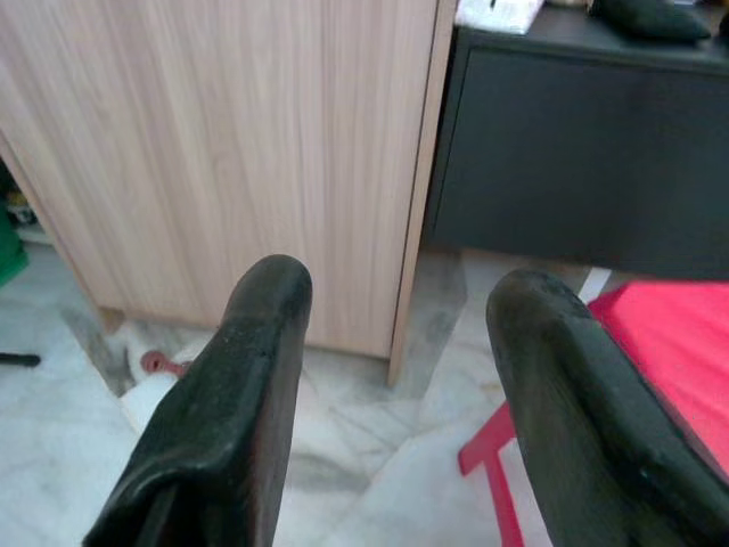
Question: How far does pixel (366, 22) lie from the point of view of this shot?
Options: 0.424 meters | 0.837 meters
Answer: 0.424 meters

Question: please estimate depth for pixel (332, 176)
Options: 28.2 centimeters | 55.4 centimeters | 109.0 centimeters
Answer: 55.4 centimeters

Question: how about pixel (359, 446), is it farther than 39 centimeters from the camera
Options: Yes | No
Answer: Yes

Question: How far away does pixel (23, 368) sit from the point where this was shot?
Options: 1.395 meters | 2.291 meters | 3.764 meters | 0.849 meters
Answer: 0.849 meters

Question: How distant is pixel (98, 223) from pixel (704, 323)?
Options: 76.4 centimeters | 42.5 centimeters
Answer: 76.4 centimeters

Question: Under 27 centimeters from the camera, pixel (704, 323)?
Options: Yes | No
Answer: No

